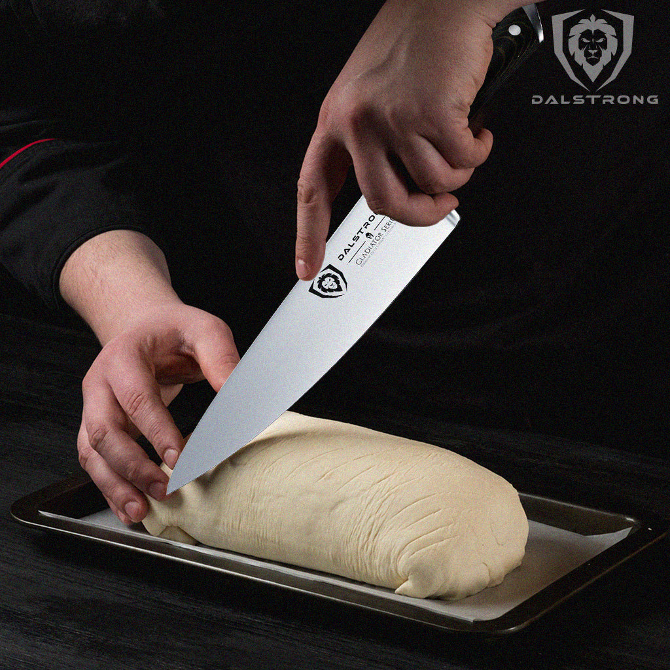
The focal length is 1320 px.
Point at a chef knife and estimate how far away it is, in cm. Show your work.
Location: (335, 299)
Edge pixels: (171, 491), (539, 21)
Apparent size = √((539 − 171)² + (491 − 21)²) = 597 px
True size ≈ 35.2 cm
Distance = focal length × true size / apparent size = 1320 × 35.2 / 597 = 77.8 cm
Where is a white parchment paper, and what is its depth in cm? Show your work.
Location: (480, 606)
Edge pixels: (82, 521), (617, 541)
Apparent size = √((617 − 82)² + (541 − 521)²) = 535 px
True size ≈ 30.9 cm
Distance = focal length × true size / apparent size = 1320 × 30.9 / 535 = 76.2 cm
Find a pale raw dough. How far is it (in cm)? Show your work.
Location: (356, 508)
Edge pixels: (149, 500), (527, 530)
Apparent size = √((527 − 149)² + (530 − 500)²) = 379 px
True size ≈ 22.2 cm
Distance = focal length × true size / apparent size = 1320 × 22.2 / 379 = 77.3 cm
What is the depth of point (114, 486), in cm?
82.0
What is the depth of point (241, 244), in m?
1.107
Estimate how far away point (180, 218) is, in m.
1.120
